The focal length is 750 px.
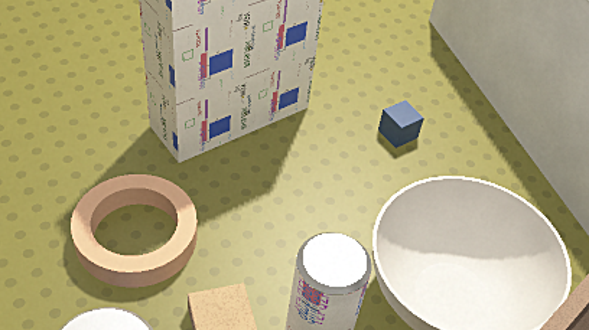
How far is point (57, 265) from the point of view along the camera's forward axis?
25.49 inches

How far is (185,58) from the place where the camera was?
2.126 feet

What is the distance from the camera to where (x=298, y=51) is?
2.406 feet

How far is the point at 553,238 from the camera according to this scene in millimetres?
635
